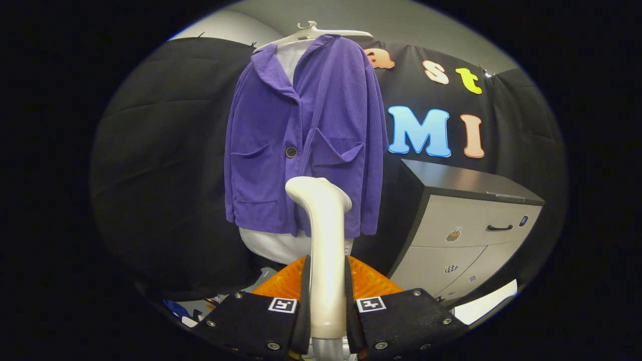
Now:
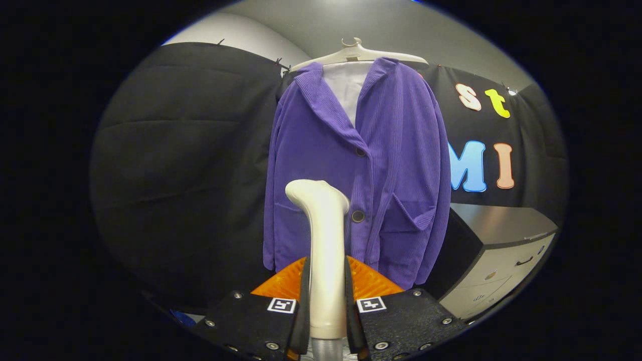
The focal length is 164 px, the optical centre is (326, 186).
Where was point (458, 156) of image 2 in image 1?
[420, 122]
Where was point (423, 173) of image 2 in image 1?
[349, 115]
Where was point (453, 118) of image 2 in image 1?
[417, 88]
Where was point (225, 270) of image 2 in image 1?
[203, 241]
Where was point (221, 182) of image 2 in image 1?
[195, 155]
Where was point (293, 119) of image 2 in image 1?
[247, 86]
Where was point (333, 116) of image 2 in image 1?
[276, 79]
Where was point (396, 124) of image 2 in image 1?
[323, 79]
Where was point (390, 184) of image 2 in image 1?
[315, 121]
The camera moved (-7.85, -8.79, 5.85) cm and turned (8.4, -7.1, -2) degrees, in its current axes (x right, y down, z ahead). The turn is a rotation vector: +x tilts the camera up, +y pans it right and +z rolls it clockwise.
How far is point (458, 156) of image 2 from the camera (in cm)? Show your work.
Match in image 1: (420, 122)
Lens distortion: too large to triangulate
Estimated depth ~ 63.9 cm
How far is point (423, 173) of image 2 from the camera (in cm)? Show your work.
Match in image 1: (349, 115)
Lens distortion: too large to triangulate
Estimated depth ~ 24.4 cm
